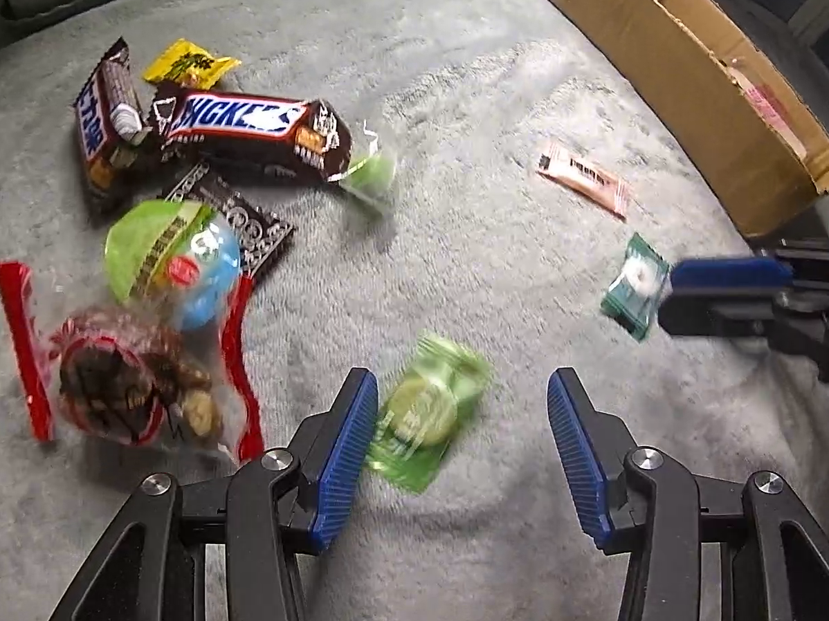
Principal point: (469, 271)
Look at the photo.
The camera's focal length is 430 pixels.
Locate the green-blue snack in 3D relative to the camera. Output x, y, z in mm, where the axes are x right, y down, z forward. (-81, -5, 99)
